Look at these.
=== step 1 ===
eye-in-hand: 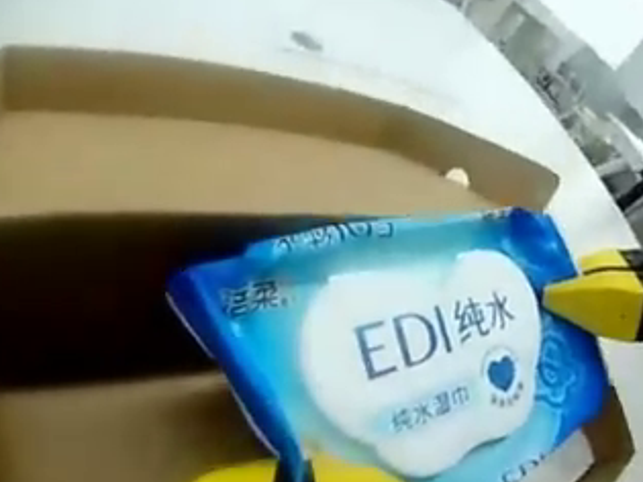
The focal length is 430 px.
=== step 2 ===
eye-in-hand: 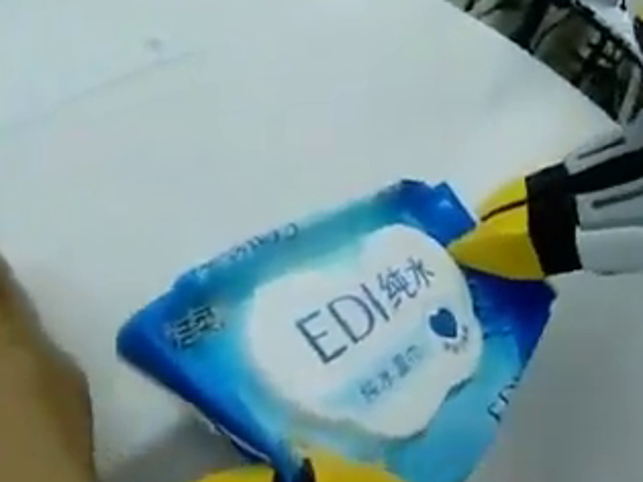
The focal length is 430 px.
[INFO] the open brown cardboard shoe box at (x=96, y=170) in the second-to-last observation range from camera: 142 mm
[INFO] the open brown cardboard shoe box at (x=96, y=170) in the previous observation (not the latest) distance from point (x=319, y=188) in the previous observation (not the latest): 92 mm
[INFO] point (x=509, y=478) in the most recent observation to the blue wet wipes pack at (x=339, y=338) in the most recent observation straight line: 142 mm
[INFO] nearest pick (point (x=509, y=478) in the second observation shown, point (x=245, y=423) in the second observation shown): point (x=245, y=423) in the second observation shown
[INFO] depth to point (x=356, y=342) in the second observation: 145 mm
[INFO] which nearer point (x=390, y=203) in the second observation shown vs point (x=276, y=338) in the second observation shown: point (x=276, y=338) in the second observation shown
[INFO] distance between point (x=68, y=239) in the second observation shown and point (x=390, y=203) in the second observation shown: 180 mm
